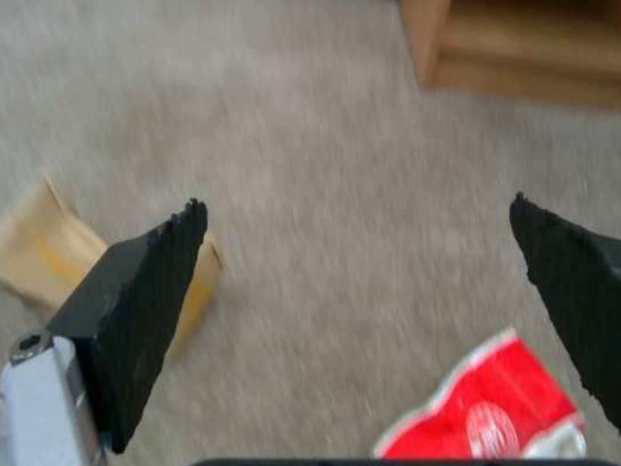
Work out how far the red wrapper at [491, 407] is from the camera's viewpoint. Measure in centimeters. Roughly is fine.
Maybe 30 centimeters.
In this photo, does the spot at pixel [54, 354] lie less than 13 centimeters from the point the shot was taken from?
yes
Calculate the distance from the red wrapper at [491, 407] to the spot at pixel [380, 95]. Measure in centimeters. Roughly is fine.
Somewhere around 41 centimeters.
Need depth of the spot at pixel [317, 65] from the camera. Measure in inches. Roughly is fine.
About 25 inches.
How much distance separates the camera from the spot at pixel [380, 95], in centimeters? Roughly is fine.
60 centimeters.
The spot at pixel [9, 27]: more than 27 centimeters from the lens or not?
yes
